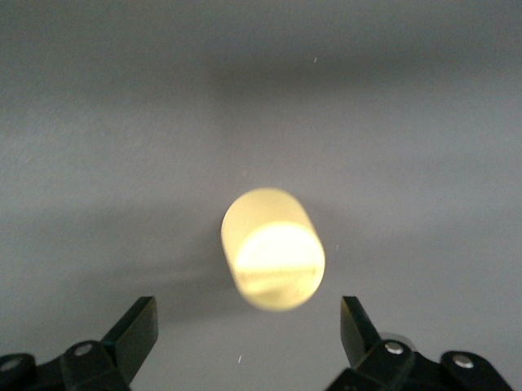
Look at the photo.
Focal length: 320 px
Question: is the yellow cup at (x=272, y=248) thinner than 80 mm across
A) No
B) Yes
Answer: B

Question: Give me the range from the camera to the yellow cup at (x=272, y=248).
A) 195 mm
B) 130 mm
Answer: A

